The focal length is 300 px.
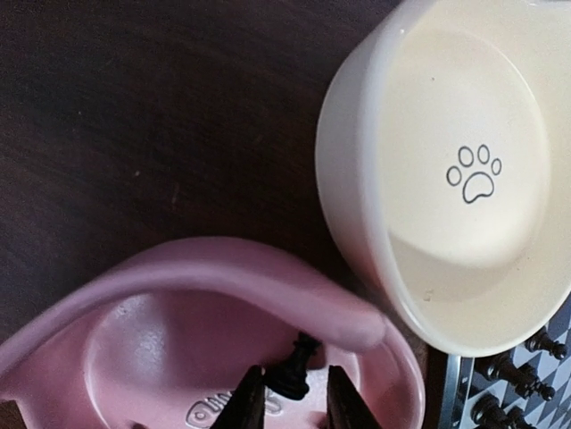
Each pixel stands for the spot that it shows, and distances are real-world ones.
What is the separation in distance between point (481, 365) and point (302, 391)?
85 millimetres

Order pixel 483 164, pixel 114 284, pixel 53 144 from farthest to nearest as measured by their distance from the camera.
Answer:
pixel 483 164 > pixel 53 144 > pixel 114 284

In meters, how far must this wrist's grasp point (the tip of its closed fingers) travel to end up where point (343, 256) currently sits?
0.04

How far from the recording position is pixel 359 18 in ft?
0.30

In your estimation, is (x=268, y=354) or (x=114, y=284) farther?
(x=268, y=354)

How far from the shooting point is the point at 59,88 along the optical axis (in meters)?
0.07

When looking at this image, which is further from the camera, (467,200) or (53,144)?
(467,200)

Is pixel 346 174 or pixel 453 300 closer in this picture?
pixel 346 174

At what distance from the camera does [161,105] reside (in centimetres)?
8.4

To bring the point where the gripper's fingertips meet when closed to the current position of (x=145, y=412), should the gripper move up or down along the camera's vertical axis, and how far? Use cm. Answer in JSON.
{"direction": "down", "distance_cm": 1.8}

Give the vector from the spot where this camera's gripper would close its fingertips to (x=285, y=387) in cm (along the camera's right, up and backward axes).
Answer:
(-0.4, -0.4, 0.0)

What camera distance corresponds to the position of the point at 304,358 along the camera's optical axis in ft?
0.31

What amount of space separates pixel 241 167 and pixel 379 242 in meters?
0.05

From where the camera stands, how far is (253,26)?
0.09 meters

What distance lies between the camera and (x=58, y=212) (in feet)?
0.27

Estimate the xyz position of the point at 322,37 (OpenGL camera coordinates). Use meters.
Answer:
(0.010, 0.064, -0.090)

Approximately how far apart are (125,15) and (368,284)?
128mm

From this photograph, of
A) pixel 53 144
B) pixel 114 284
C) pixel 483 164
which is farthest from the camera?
pixel 483 164

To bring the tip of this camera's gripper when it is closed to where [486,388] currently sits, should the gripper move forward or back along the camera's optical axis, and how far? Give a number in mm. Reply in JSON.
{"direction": "forward", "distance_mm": 22}

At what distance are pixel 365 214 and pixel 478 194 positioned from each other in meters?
0.07

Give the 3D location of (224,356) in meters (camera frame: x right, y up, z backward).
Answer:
(-0.023, -0.044, -0.091)

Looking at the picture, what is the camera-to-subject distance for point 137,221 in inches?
3.47

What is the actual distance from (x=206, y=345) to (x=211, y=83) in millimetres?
84

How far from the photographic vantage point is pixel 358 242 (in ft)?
0.24

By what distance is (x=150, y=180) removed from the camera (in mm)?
87

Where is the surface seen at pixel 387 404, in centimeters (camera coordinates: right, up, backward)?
(3.3, -6.4, -8.9)

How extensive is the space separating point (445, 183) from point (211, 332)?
0.09 meters
